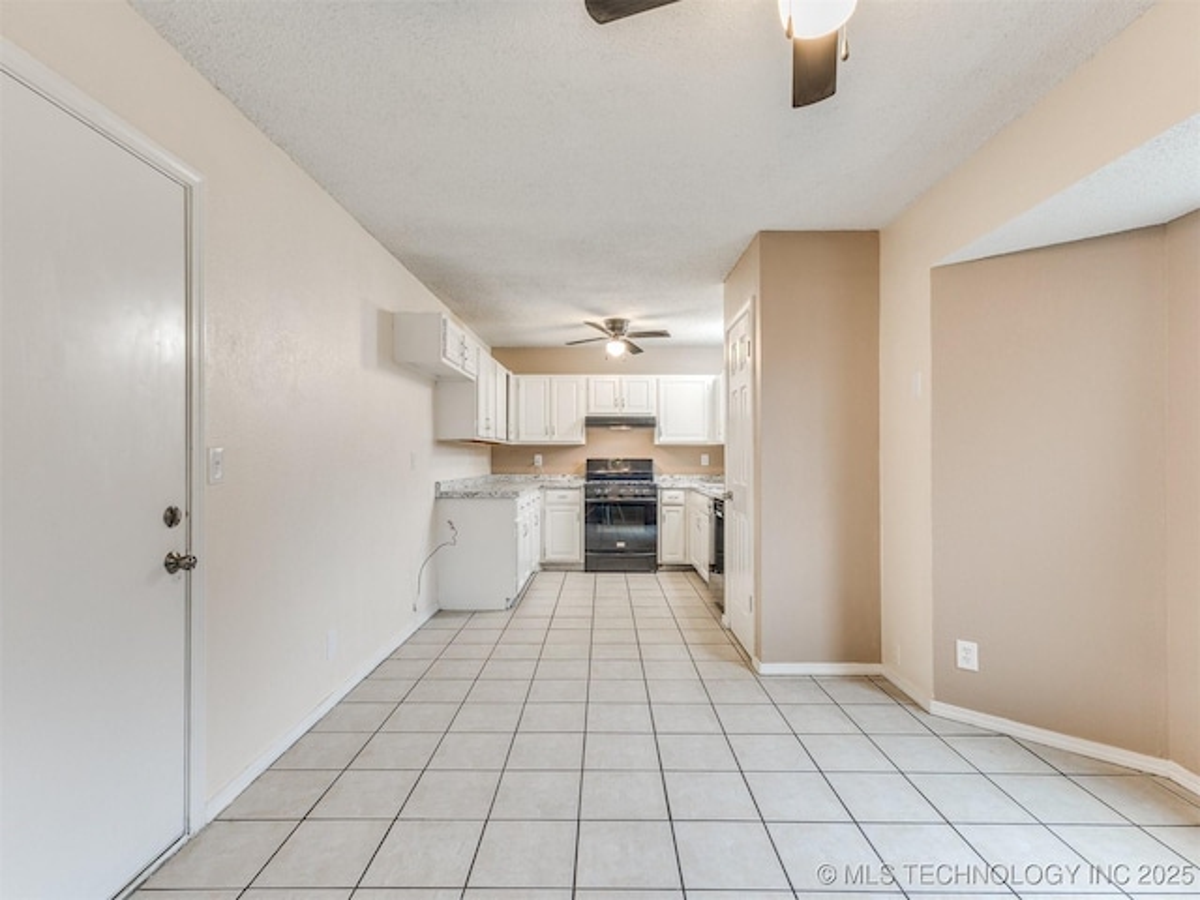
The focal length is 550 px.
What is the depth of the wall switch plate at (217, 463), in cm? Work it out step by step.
Edge pixels: (216, 446), (215, 483)
Real size: about 12.4 cm
Apparent size = sqrt((216 - 215)^2 + (483 - 446)^2) = 37 px
Depth = focal length * real size / apparent size = 550 * 12.4 / 37 = 184.3 cm
